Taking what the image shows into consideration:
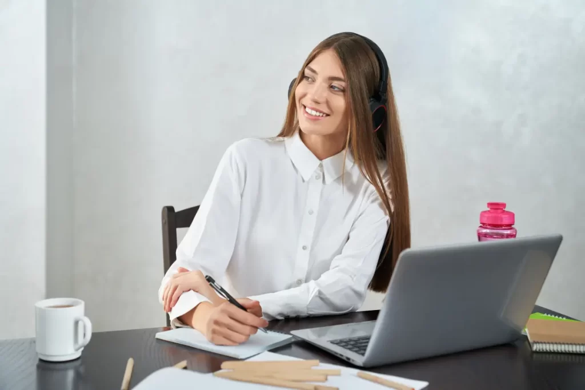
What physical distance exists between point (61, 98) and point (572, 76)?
2.07m

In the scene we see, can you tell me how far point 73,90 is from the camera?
234cm

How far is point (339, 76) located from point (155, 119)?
1092mm

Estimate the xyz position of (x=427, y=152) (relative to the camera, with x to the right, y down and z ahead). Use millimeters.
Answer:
(572, -181, 2521)

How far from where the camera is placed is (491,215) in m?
1.29

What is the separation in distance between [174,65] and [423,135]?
107cm

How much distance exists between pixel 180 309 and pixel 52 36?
1464 mm

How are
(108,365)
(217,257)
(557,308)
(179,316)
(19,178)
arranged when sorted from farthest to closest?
(557,308), (19,178), (217,257), (179,316), (108,365)

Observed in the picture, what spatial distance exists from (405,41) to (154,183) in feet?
3.90

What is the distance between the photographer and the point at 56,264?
89.0 inches

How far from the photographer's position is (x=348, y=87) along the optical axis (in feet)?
4.91

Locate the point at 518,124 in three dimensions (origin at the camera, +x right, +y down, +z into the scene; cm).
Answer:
(96, -30, 253)

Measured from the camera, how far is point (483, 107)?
2.52 metres

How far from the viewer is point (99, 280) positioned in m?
2.40

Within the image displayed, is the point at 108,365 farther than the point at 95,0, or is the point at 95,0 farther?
the point at 95,0

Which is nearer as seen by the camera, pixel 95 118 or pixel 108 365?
pixel 108 365

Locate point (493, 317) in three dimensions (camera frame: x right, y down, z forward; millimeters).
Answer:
(324, 197, 959)

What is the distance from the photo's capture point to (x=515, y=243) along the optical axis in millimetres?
886

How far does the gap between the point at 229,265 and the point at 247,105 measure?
100 cm

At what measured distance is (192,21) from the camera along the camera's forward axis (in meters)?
2.38

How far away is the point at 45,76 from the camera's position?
2.11 meters

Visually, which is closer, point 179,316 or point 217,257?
point 179,316

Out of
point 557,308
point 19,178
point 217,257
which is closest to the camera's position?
point 217,257
